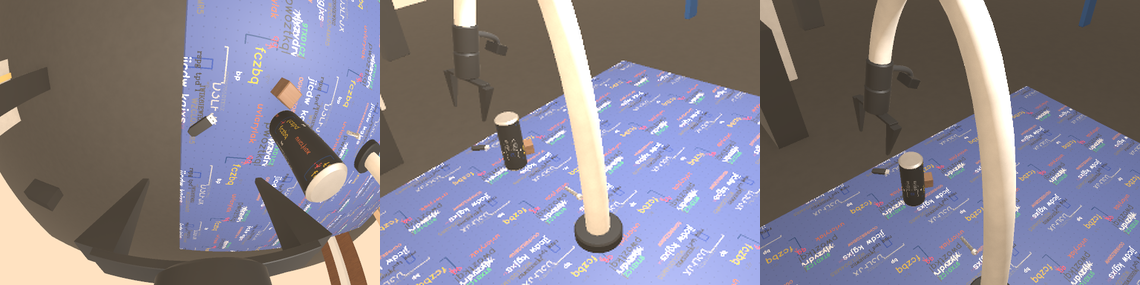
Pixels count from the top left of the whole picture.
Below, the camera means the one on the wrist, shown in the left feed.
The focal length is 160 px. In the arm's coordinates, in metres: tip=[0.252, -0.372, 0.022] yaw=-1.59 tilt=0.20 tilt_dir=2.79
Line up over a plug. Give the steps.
Plug: at (202, 125)
Going straight down, the gripper lands at: (204, 130)
Offset right in the picture: about -0.004 m
Offset up in the picture: about 0.008 m
Picture right, in the arm's axes = (cos(yaw), sin(yaw)) = (cos(-1.59), sin(-1.59)) = (-0.019, -1.000)
Picture up, in the arm's axes = (-sin(yaw), cos(yaw)) = (1.000, -0.019)
Move = offset right * picture right + offset up * picture up = -0.004 * (-0.019, -1.000) + 0.008 * (1.000, -0.019) = (0.008, 0.004) m
New position = tip + move = (0.252, -0.372) + (0.008, 0.004) = (0.260, -0.368) m
Length of the move = sqrt(0.008^2 + 0.004^2) = 0.009 m
Lined up before moving (within 0.02 m)? 0.009 < 0.02, so yes
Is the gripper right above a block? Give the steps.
Block: at (286, 93)
Going straight down, the gripper lands at: (204, 130)
Offset right in the picture: about 0.103 m
Offset up in the picture: about 0.071 m
Picture right, in the arm's axes = (cos(yaw), sin(yaw)) = (cos(-1.59), sin(-1.59)) = (-0.019, -1.000)
Picture up, in the arm's axes = (-sin(yaw), cos(yaw)) = (1.000, -0.019)
Move = offset right * picture right + offset up * picture up = 0.103 * (-0.019, -1.000) + 0.071 * (1.000, -0.019) = (0.069, -0.104) m
New position = tip + move = (0.252, -0.372) + (0.069, -0.104) = (0.321, -0.476) m
Length of the move = sqrt(0.069^2 + (-0.104)^2) = 0.125 m
Lined up (within 0.02 m)? 0.125 >= 0.02, so no
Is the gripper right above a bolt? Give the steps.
Bolt: at (353, 134)
Going straight down, the gripper lands at: (204, 130)
Offset right in the picture: about 0.302 m
Offset up in the picture: about 0.014 m (as if seen from straight overhead; perspective puts the point's pixel below the landing spot)
Picture right, in the arm's axes = (cos(yaw), sin(yaw)) = (cos(-1.59), sin(-1.59)) = (-0.019, -1.000)
Picture up, in the arm's axes = (-sin(yaw), cos(yaw)) = (1.000, -0.019)
Move = offset right * picture right + offset up * picture up = 0.302 * (-0.019, -1.000) + 0.014 * (1.000, -0.019) = (0.008, -0.302) m
New position = tip + move = (0.252, -0.372) + (0.008, -0.302) = (0.260, -0.674) m
Length of the move = sqrt(0.008^2 + (-0.302)^2) = 0.302 m
Lined up (within 0.02 m)? 0.302 >= 0.02, so no
